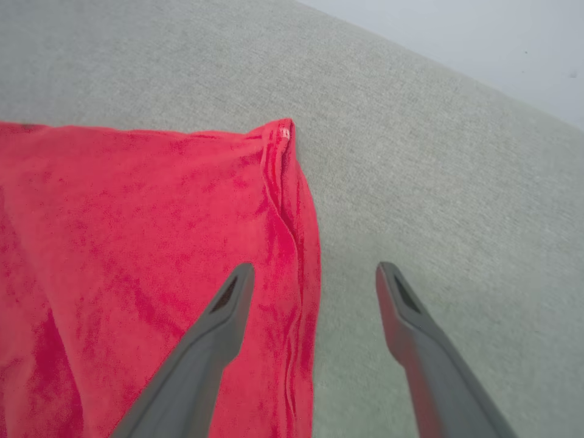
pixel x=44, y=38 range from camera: 27.3 centimeters
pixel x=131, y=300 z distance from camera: 19.6 centimeters
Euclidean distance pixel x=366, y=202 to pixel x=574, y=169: 19.8 centimeters
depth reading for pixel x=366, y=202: 22.3 centimeters
